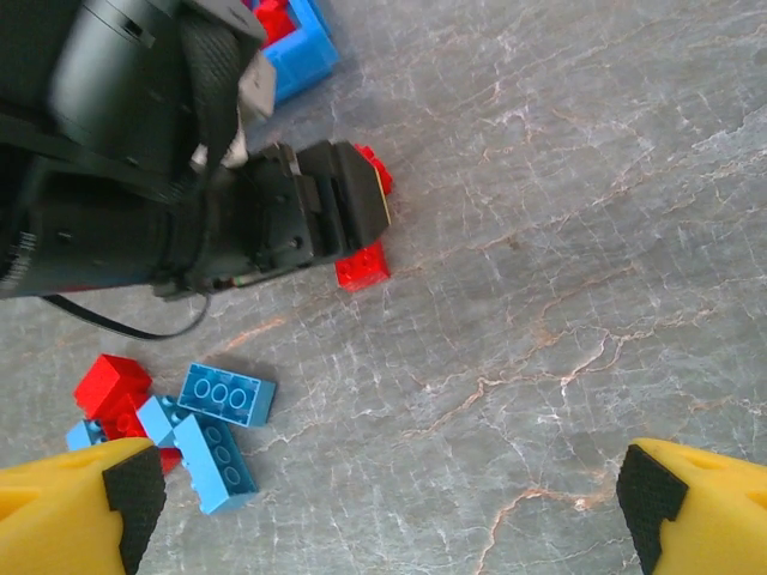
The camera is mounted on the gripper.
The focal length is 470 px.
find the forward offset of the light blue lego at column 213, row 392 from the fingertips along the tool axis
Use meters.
0.192 meters
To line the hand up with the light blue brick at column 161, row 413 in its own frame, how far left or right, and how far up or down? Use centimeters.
left 15.9 centimeters and down 15.1 centimeters
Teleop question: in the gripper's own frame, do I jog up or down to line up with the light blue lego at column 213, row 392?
down
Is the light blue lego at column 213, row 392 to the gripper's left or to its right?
left
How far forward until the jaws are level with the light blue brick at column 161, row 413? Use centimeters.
18.3 centimeters
